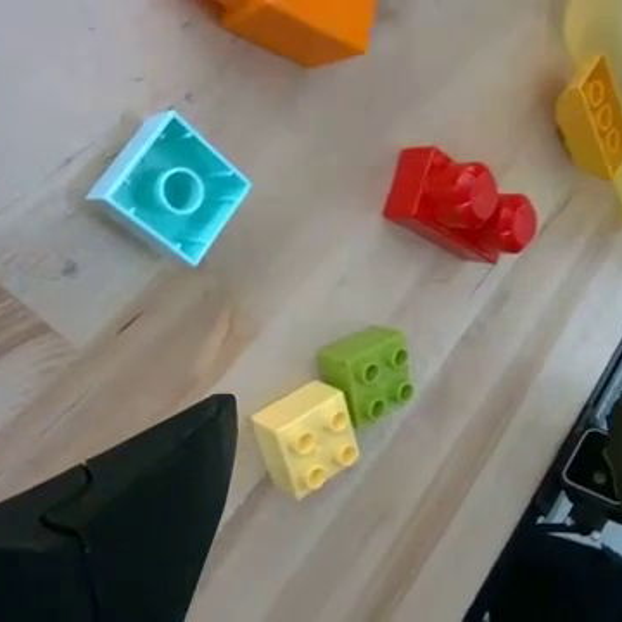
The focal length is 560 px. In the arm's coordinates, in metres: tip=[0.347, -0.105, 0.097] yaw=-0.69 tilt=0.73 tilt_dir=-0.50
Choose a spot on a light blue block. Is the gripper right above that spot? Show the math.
Light blue block: pixel (171, 182)
Spot straight below the gripper: (186, 320)
Gap right in the image ≈ -0.008 m
Gap up in the image ≈ 0.046 m
Image right, in the arm's axes = (cos(yaw), sin(yaw)) = (cos(-0.69), sin(-0.69)) = (0.771, -0.637)
Image up, in the arm's axes = (-sin(yaw), cos(yaw)) = (0.637, 0.771)
Move = gap right × image right + gap up × image up = -0.008 × (0.771, -0.637) + 0.046 × (0.637, 0.771) = (0.023, 0.041) m
New position = tip + move = (0.347, -0.105) + (0.023, 0.041) = (0.370, -0.064) m
Length of the move = √(0.023² + 0.041²) = 0.047 m
Lined up (within 0.02 m)? 0.047 ≥ 0.02, so no
